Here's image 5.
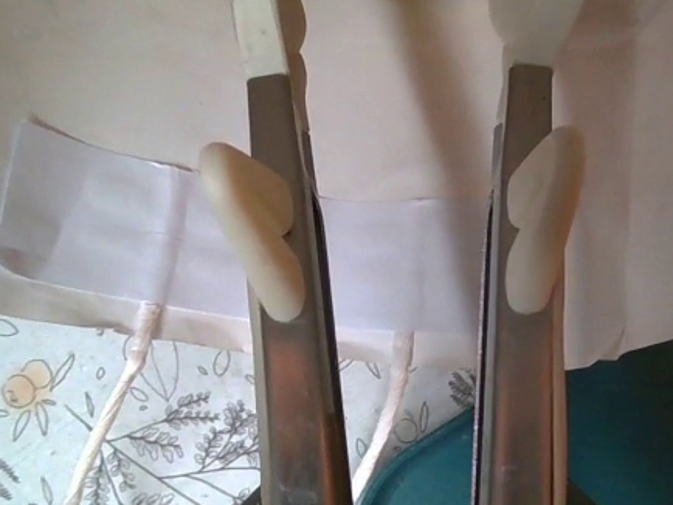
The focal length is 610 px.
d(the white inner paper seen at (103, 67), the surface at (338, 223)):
91 millimeters
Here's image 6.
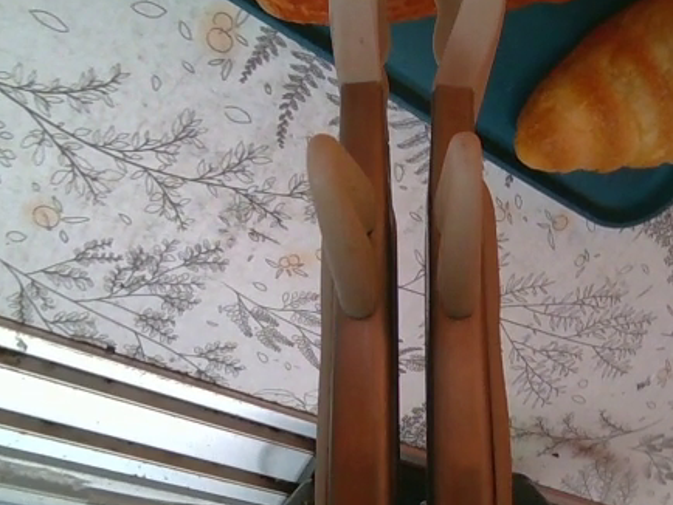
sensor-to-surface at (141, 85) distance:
229 millimeters
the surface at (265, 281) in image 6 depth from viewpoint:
268 millimeters
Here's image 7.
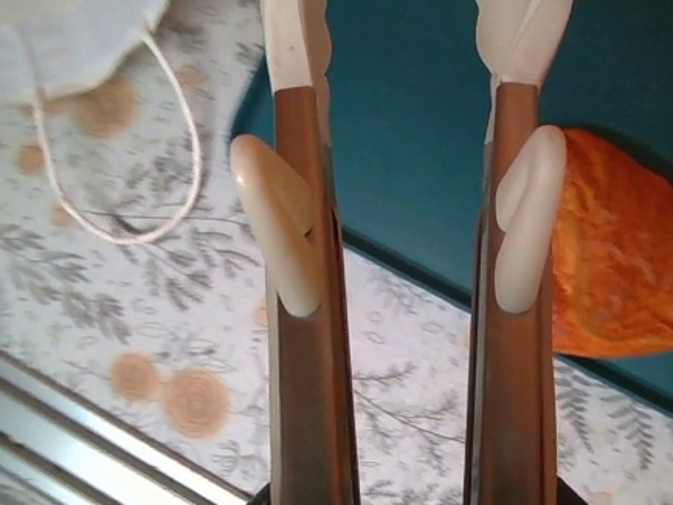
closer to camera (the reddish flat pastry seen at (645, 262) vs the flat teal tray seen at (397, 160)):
the reddish flat pastry
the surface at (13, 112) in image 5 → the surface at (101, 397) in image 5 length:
96 millimeters
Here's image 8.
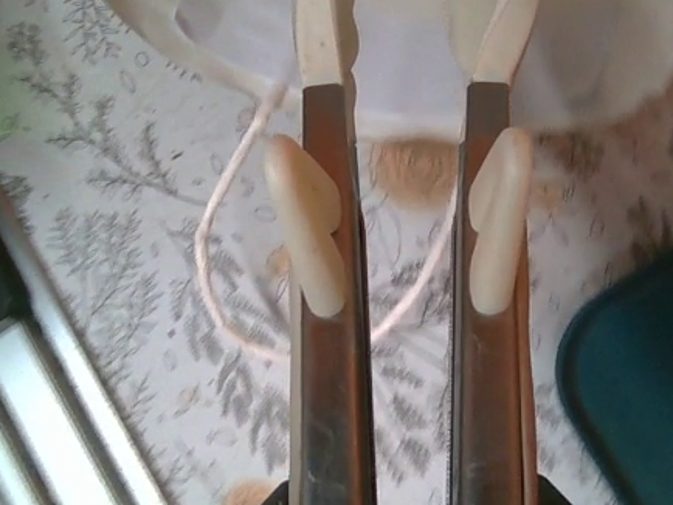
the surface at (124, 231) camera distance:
267 millimeters
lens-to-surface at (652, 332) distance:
214 millimeters
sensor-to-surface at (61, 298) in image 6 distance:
255 millimeters
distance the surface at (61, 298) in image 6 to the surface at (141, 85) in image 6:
92 millimeters
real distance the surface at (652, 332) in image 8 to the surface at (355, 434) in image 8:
181 millimeters
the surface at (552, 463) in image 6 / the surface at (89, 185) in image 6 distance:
296 millimeters
